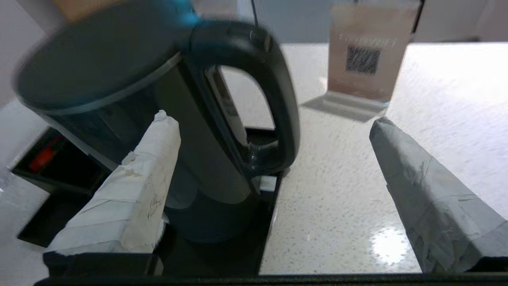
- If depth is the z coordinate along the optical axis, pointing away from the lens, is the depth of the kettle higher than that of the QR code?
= no
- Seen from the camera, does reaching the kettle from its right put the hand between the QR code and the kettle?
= yes
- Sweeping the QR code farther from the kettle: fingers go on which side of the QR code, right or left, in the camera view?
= left
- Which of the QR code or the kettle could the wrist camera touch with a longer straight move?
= the QR code
